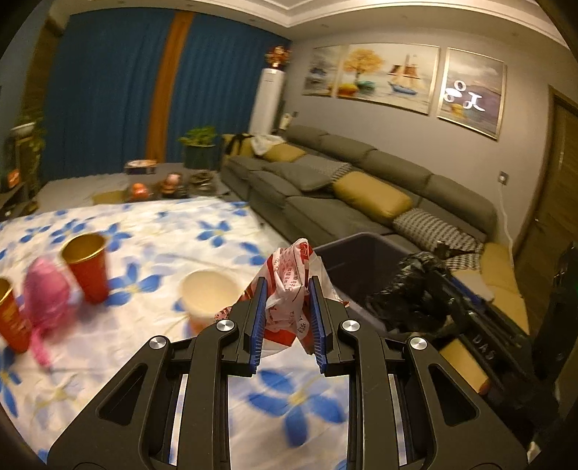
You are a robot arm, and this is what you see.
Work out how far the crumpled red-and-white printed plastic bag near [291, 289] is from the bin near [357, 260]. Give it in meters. 0.4
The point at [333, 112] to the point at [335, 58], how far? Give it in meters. 0.8
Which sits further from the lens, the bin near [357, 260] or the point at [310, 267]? bin near [357, 260]
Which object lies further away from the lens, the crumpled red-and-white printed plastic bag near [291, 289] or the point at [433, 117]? point at [433, 117]
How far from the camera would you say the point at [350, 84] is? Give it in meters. 2.0
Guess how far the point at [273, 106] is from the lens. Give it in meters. 2.8
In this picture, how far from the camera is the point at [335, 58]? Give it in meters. 2.1
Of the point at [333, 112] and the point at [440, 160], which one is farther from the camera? point at [333, 112]
